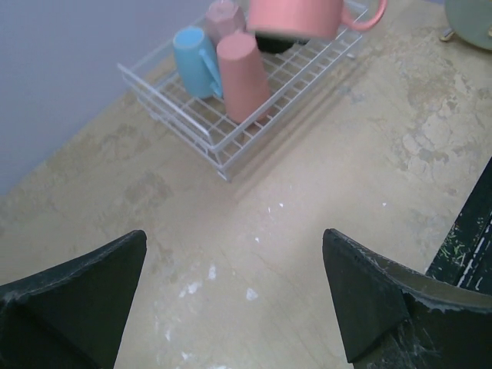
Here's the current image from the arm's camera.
If you flipped this picture across its vertical axis, on which side of the light blue cup would the pink mug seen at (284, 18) be: right or left? -> Left
Which side of the light blue cup, right or left in the image, would need padding to protect it from a sideways knock against the pink mug? -> Right
Suppose a sound pulse were emitted from the camera. Which would it hit sooner, the pink mug or the light blue cup? -> The pink mug
Pulled directly away from the camera, would the light blue cup lead the way ahead of the pink mug? -> Yes
